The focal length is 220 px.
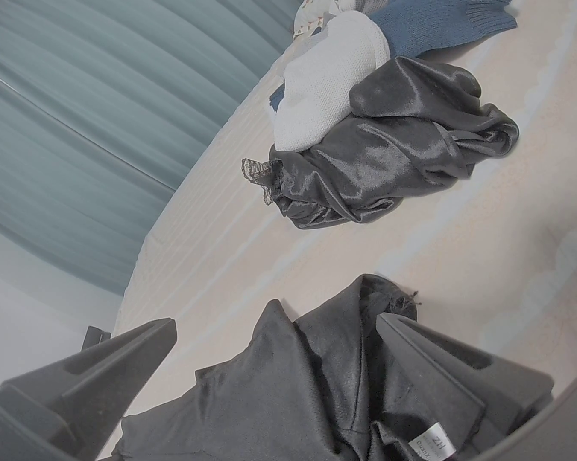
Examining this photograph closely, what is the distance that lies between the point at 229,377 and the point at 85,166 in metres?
1.76

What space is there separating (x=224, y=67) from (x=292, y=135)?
4.273 ft

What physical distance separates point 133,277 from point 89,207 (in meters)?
0.86

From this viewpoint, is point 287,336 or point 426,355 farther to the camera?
point 287,336

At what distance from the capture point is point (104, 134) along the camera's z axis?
3.519 feet

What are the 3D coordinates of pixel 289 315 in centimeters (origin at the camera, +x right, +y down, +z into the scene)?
(0.1, 7.7, 19.5)

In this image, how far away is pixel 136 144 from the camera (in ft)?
3.92

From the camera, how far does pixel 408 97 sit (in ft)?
0.41

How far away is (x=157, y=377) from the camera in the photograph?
0.33 meters

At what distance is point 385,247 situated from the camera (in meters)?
0.16

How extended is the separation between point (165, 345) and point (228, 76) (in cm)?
148.2

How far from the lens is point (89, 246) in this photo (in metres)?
1.54

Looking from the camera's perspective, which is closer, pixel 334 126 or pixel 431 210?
pixel 431 210

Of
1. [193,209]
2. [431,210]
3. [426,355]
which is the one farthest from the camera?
[193,209]

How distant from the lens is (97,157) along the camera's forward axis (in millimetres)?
1142

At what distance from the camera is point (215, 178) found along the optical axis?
23.87 inches

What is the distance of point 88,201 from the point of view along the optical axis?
1300mm

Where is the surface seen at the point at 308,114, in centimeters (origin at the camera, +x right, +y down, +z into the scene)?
(2.1, -11.3, 19.9)

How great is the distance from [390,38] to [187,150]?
57.75 inches

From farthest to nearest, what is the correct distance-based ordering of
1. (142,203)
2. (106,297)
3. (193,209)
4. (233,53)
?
(106,297), (142,203), (233,53), (193,209)

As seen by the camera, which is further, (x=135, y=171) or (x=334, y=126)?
(x=135, y=171)

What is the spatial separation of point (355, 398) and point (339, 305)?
0.06 meters

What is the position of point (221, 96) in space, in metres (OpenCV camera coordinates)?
(-0.417, -0.839, 1.200)
